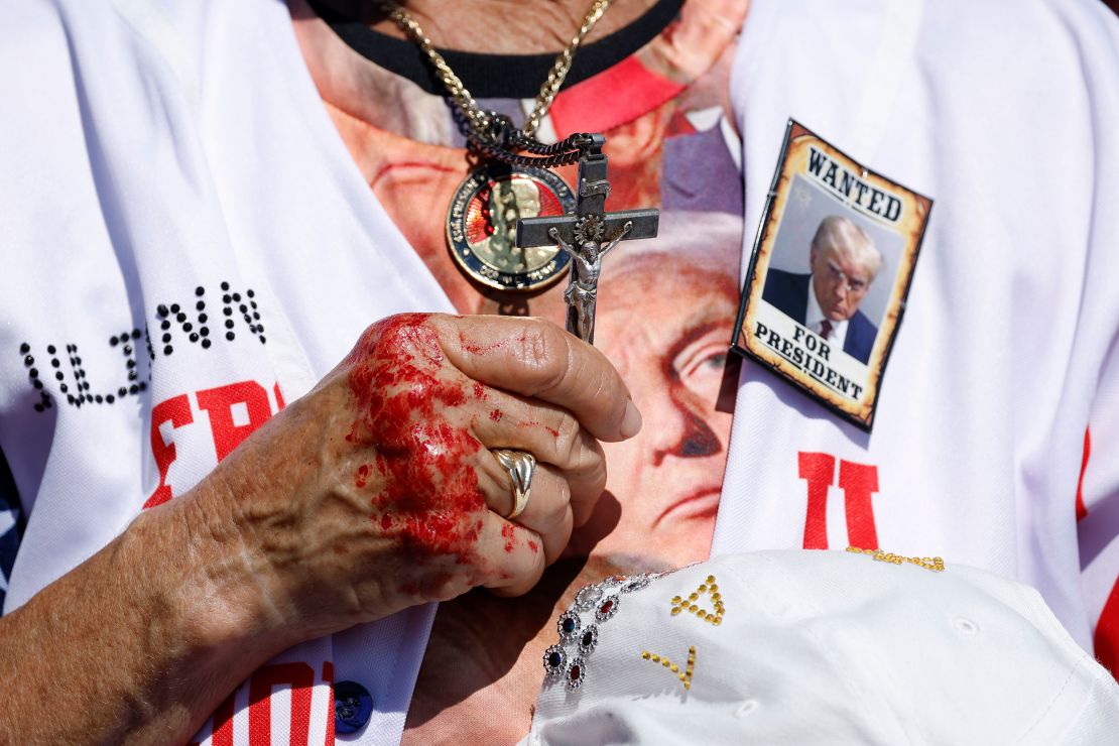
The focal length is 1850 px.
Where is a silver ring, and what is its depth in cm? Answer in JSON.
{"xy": [517, 477], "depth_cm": 50.9}
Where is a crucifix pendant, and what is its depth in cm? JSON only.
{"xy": [588, 235], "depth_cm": 54.8}
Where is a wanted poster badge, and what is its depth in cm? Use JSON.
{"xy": [831, 274], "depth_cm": 58.5}
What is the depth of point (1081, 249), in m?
0.61
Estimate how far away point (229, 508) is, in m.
0.51
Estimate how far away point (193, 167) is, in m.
0.57
